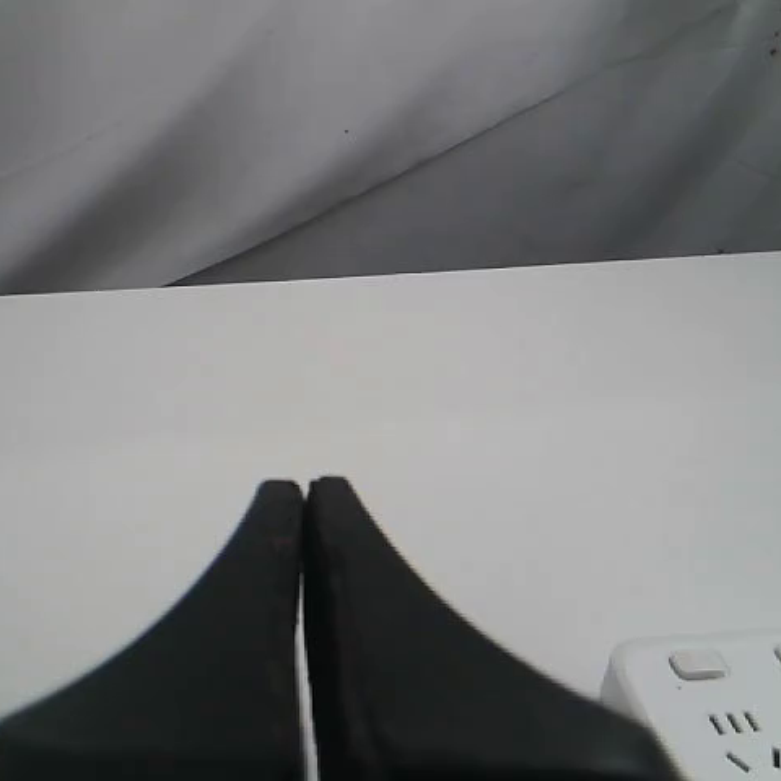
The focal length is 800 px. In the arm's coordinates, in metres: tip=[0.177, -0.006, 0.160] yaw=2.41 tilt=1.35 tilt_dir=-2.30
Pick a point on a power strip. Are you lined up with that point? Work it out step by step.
Power strip: at (736, 698)
Where the gripper would land if it went straight down: below the picture
Gap right in the picture: about 0.148 m
Gap up in the picture: about 0.090 m
Picture right, in the arm's axes = (cos(yaw), sin(yaw)) = (cos(2.41), sin(2.41)) = (-0.744, 0.668)
Picture up, in the arm's axes = (-sin(yaw), cos(yaw)) = (-0.668, -0.744)
Move = gap right * picture right + gap up * picture up = 0.148 * (-0.744, 0.668) + 0.090 * (-0.668, -0.744) = (-0.170, 0.032) m
Target = tip + move = (0.177, -0.006) + (-0.170, 0.032) = (0.007, 0.026) m
Length of the move = sqrt((-0.170)^2 + 0.032^2) = 0.173 m
Lined up (within 0.02 m)? 0.173 >= 0.02, so no
